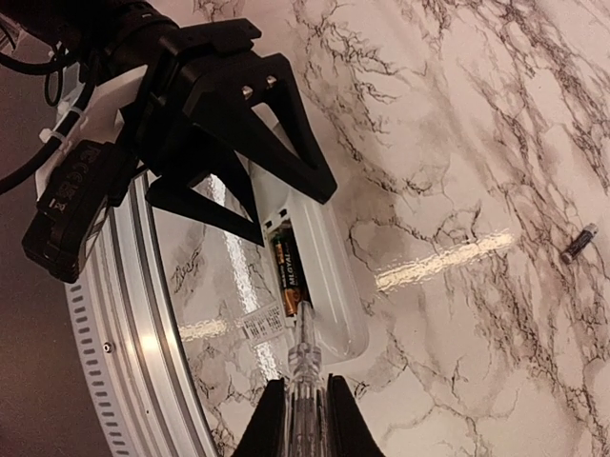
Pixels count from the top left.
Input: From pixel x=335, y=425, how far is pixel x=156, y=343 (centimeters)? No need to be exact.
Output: 23 centimeters
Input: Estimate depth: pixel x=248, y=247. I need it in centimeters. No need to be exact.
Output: 24 centimeters
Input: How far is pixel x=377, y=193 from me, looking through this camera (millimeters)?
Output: 232 millimeters
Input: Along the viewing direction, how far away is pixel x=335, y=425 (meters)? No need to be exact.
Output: 0.07 meters
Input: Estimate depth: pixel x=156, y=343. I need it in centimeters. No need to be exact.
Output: 25 centimeters
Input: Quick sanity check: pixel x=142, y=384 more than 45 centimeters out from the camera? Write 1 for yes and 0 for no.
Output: 0
